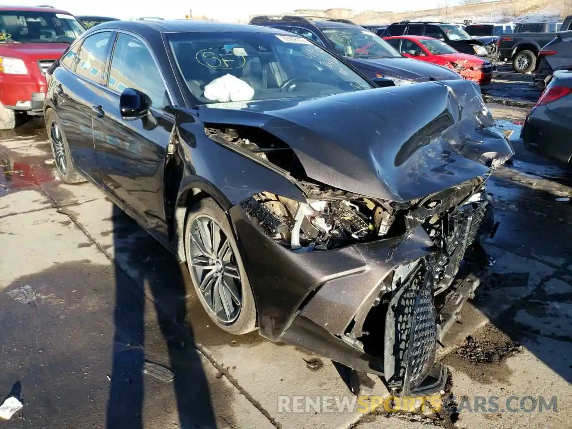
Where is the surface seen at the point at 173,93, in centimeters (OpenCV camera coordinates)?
(-73, -78, 295)

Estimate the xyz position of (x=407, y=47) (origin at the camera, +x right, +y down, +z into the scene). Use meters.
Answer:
(3.26, -4.48, 12.23)

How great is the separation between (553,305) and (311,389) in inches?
73.0

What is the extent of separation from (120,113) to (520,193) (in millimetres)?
4249

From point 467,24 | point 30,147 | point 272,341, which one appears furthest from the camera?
point 467,24

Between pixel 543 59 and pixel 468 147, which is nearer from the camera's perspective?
pixel 468 147

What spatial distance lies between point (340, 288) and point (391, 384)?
0.53 m

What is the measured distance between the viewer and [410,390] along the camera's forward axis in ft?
7.21

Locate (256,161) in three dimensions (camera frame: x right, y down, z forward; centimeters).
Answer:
(-15, -27, 232)

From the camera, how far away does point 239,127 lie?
2445 millimetres

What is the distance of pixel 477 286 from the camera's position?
2963 mm

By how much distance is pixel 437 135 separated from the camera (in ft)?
8.80

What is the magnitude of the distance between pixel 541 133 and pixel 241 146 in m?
3.88

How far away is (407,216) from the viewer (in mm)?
2232

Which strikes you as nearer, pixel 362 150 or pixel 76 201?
pixel 362 150

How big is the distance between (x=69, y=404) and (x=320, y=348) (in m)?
1.30

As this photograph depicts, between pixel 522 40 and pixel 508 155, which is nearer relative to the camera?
pixel 508 155

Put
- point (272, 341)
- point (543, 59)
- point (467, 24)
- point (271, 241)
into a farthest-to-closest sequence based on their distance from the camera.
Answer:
point (467, 24)
point (543, 59)
point (272, 341)
point (271, 241)

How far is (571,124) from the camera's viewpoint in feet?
15.2

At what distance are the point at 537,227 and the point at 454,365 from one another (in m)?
2.29

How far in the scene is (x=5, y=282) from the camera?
132 inches

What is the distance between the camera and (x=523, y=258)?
372 centimetres

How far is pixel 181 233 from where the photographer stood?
302cm
